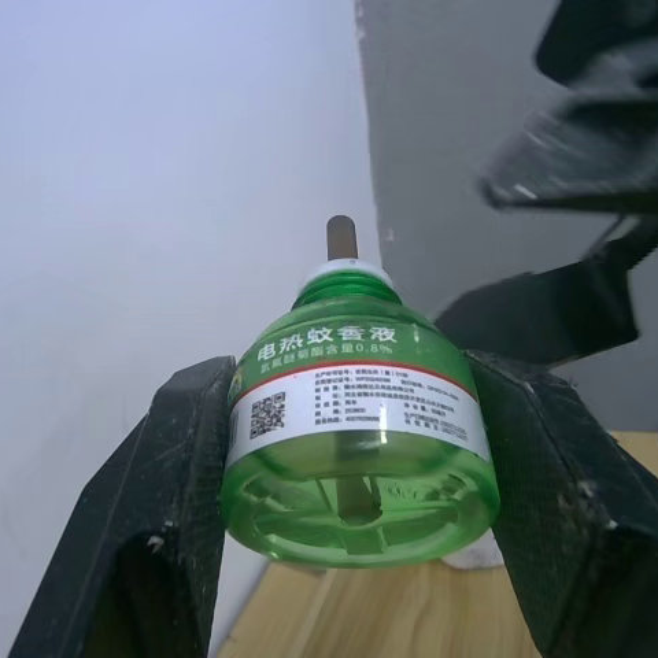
To grasp the green bottle at (x=357, y=466), the gripper must open about 0.036 m.
The physical length of the green bottle at (x=357, y=466) comes to roughly 0.052 m.
